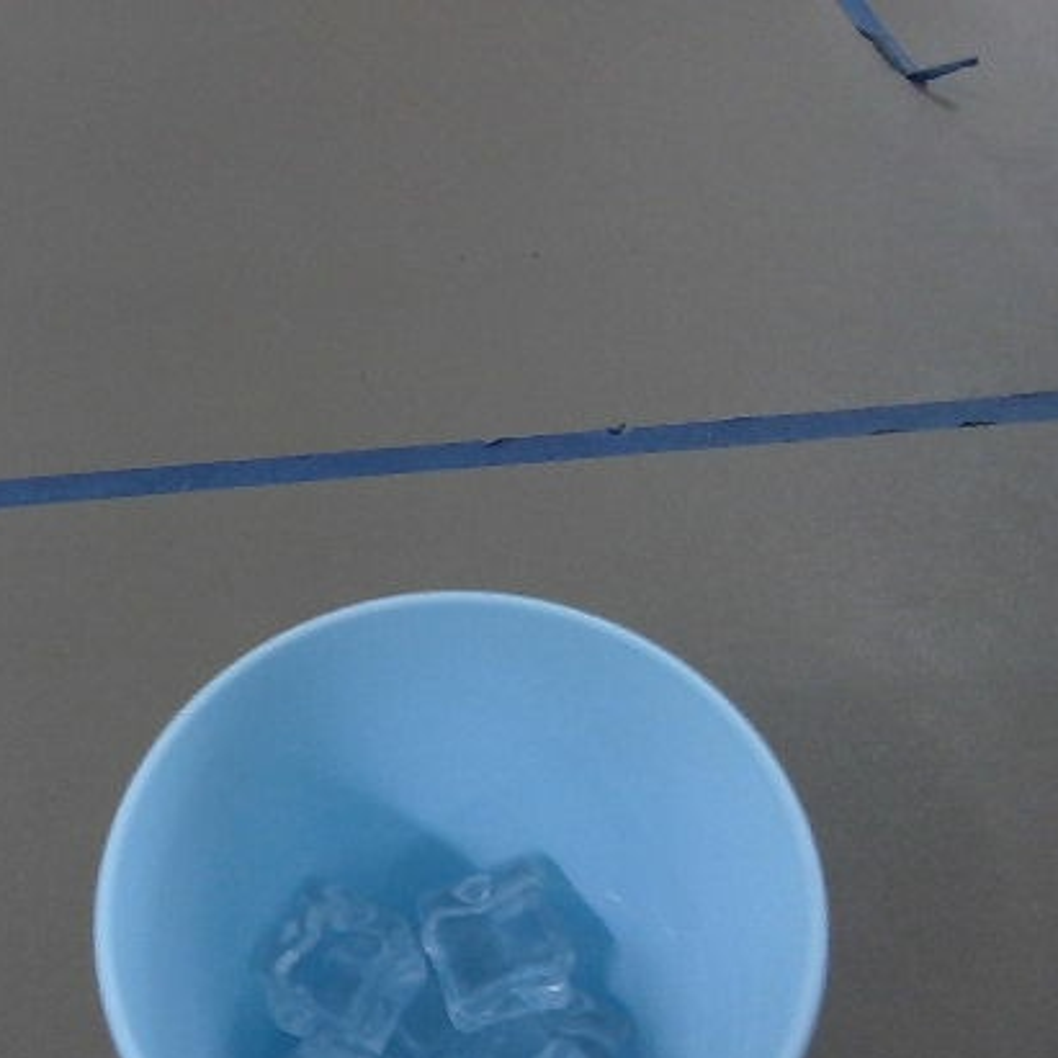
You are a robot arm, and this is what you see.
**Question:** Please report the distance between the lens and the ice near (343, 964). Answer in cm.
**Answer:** The ice near (343, 964) appears at a camera distance of 17.5 centimetres.

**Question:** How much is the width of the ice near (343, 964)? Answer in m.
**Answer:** Edge to edge, the ice near (343, 964) spans 0.022 metres.

